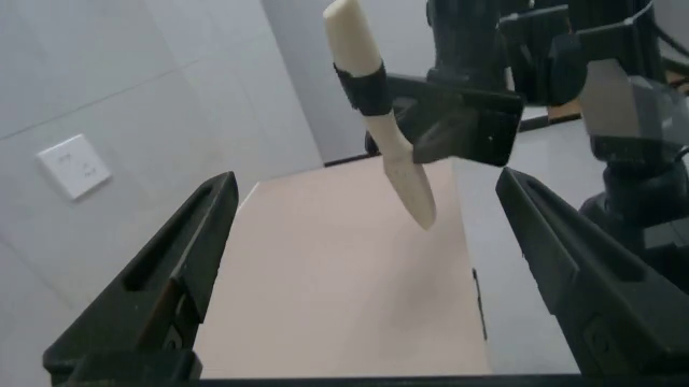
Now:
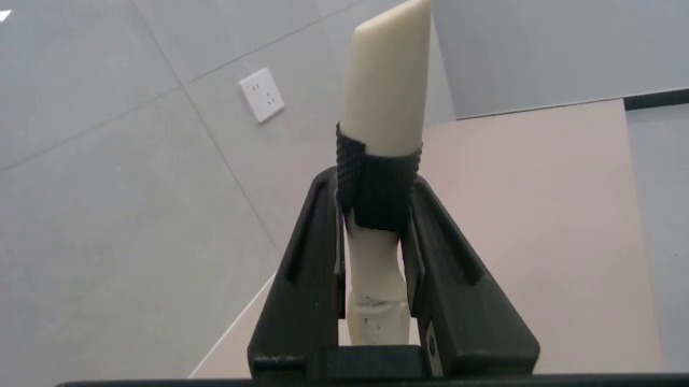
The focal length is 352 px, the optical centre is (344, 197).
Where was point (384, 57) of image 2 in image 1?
moved
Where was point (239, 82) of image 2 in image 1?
[38, 154]
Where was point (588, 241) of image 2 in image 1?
[430, 281]
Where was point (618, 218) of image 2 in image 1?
[452, 254]
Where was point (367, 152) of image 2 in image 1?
on the gripper
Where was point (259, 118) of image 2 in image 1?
[73, 194]
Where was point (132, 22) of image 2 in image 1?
out of view
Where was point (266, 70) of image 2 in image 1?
[81, 137]
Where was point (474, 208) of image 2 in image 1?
[333, 260]
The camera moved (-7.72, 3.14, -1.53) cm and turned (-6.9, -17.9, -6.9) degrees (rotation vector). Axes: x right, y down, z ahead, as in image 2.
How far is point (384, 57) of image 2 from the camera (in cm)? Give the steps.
Match in image 1: it moved, so can't triangulate
Estimated depth ≈ 7.0 cm
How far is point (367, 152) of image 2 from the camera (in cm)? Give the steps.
Match in image 1: it moves with the camera, so can't triangulate
Estimated depth ≈ 8.2 cm
